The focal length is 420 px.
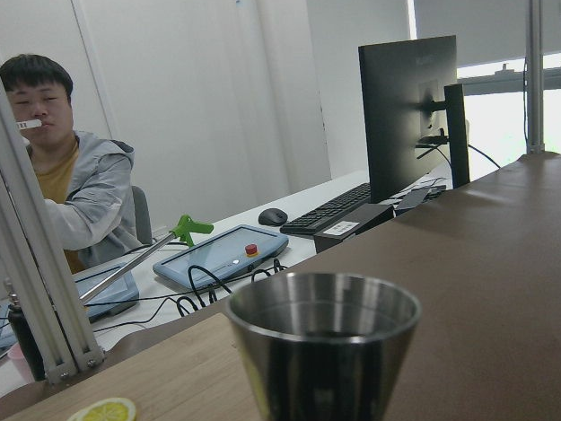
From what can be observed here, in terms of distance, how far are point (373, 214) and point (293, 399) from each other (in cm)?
96.3

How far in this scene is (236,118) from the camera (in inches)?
111.42

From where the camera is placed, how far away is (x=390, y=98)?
2.857ft

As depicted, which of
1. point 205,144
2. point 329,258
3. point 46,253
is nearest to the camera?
point 46,253

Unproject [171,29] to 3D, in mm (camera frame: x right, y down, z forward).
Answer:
(-647, -1080, 2490)

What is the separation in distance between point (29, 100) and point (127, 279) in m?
0.567

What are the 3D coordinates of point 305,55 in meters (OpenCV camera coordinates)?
(0.136, -0.843, 2.271)

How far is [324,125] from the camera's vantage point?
235.4 cm

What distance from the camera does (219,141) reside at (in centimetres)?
277.9

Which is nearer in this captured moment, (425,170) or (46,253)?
(46,253)

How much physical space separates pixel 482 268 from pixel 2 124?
647 millimetres

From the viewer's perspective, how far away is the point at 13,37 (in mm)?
2030

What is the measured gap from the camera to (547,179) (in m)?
0.939

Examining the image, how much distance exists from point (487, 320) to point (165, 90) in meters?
2.391

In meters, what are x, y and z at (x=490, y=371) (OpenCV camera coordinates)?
(0.212, 0.162, 0.419)

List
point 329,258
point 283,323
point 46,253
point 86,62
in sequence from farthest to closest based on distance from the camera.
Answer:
point 86,62 → point 329,258 → point 46,253 → point 283,323

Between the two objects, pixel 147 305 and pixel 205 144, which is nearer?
pixel 147 305

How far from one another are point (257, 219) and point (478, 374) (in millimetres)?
986

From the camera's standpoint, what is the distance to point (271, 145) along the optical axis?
2.609 metres

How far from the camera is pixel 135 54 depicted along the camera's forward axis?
7.842 ft

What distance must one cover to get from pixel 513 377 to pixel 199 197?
8.136 ft

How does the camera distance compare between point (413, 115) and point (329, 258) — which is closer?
point (329, 258)

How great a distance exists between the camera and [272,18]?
2.358 meters
